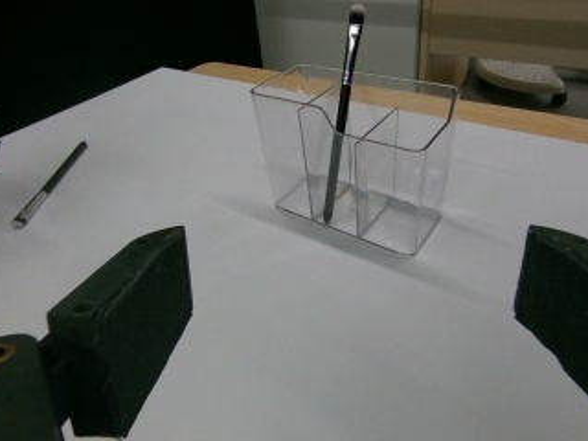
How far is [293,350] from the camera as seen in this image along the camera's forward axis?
231 mm

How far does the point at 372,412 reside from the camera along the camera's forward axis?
197 millimetres

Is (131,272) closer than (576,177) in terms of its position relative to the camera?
Yes

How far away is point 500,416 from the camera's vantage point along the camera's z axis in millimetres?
186

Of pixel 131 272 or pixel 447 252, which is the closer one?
pixel 131 272

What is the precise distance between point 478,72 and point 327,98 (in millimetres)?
1842

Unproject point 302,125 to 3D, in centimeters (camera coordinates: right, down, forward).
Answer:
(0.6, -6.2, 26.0)

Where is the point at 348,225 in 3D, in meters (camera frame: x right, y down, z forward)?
(0.040, 0.003, 0.291)

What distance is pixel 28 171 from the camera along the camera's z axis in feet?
1.448

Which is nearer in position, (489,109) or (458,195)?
(458,195)

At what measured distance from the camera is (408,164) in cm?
22.6

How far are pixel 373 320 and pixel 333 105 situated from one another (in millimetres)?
150

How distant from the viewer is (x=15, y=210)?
0.384m

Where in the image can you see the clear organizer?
[355,155]

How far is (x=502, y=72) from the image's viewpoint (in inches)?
66.18

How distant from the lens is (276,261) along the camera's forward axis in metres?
0.288

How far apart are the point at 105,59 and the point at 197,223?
1.246 m

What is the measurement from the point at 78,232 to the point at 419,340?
0.287 meters
